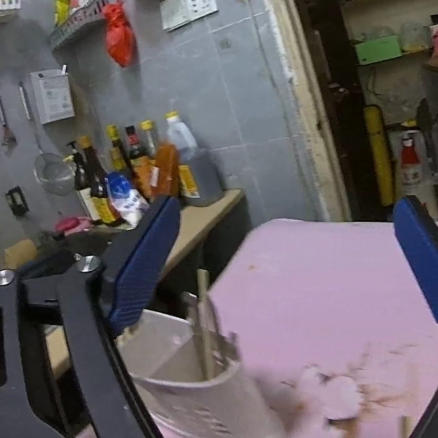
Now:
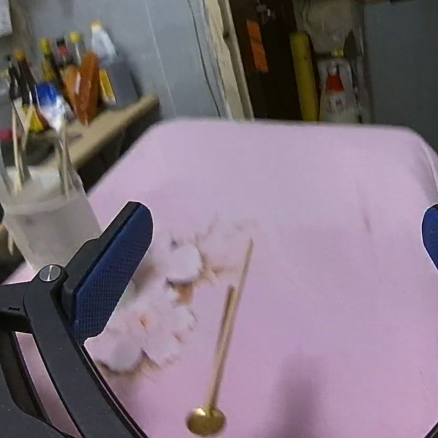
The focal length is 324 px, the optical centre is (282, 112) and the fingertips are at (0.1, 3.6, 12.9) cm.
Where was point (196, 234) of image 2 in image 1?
[349, 365]
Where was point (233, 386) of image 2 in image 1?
out of view
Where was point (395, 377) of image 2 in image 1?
out of view
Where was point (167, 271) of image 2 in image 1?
[323, 407]
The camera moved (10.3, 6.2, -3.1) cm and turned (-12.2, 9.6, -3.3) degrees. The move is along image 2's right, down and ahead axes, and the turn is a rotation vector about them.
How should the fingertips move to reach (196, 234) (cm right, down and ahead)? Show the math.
In image 1: (349, 365)
Lens distortion: too large to triangulate
Estimated depth ≈ 33.6 cm
Right of the camera ≈ -9.6 cm
Down from the camera ≈ 13.7 cm
From the fingertips = (right, down, depth) - fingertips = (-9.6, 13.7, 33.6) - (0.1, 3.6, 12.9) = (-9.7, 10.1, 20.7) cm
Between the fingers? no
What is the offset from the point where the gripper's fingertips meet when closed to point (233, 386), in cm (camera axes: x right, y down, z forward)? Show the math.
In image 1: out of view, so can't triangulate
Estimated depth ≈ 17.1 cm
Right of the camera ≈ -3.6 cm
Down from the camera ≈ 20.1 cm
From the fingertips = (right, down, depth) - fingertips = (-3.6, 20.1, 17.1) - (0.1, 3.6, 12.9) = (-3.7, 16.5, 4.2) cm
Between the fingers? no
